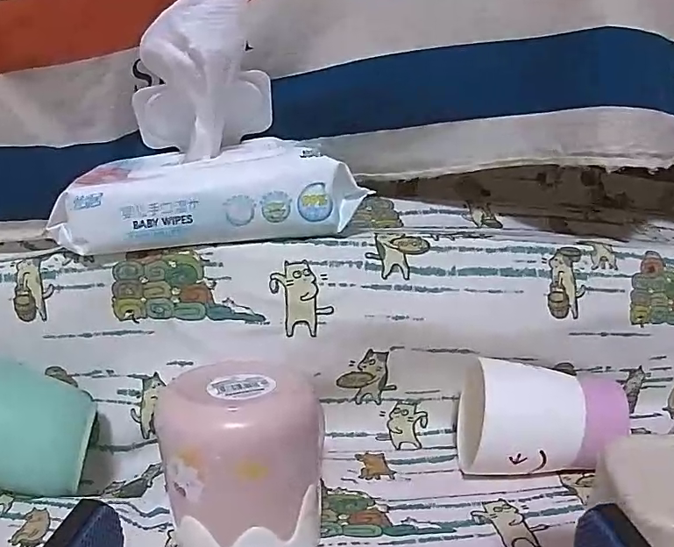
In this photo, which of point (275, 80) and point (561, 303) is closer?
point (561, 303)

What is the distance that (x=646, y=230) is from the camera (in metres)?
0.482

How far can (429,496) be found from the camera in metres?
0.312

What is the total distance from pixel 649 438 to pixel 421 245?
23.4cm

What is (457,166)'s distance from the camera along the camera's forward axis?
445mm

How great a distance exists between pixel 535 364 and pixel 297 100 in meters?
0.283

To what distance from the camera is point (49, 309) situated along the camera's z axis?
35.3 centimetres

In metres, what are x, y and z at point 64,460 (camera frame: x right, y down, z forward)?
(-0.179, 0.116, 0.303)

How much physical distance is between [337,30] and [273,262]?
0.658ft

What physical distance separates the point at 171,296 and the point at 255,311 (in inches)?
2.38

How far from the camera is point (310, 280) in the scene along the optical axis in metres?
0.364

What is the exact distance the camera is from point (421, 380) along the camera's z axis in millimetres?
389

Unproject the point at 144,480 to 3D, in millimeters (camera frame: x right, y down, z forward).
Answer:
(-138, 143, 344)

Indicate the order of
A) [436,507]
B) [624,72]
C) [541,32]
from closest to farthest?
[436,507]
[624,72]
[541,32]

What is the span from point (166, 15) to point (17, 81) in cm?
14.0

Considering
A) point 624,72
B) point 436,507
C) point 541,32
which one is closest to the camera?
point 436,507

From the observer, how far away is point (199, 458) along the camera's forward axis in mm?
225

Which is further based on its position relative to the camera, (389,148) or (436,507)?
(389,148)

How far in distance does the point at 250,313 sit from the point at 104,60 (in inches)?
9.35

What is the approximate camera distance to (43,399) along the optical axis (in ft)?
1.035

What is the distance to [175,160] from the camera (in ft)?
1.246

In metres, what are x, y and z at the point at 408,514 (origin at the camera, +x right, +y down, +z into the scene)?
(0.043, 0.140, 0.292)

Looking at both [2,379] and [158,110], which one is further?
[158,110]
